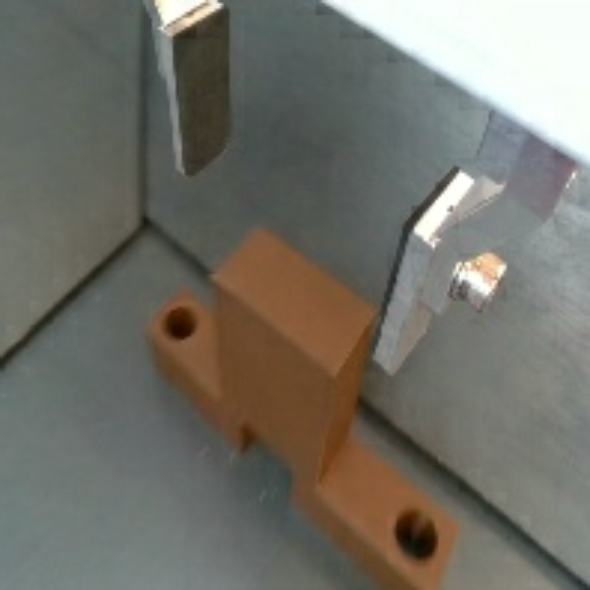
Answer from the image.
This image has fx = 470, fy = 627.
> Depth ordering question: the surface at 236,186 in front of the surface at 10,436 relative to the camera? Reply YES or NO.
NO
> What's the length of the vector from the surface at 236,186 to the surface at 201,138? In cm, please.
13.9
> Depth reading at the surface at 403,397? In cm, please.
26.3
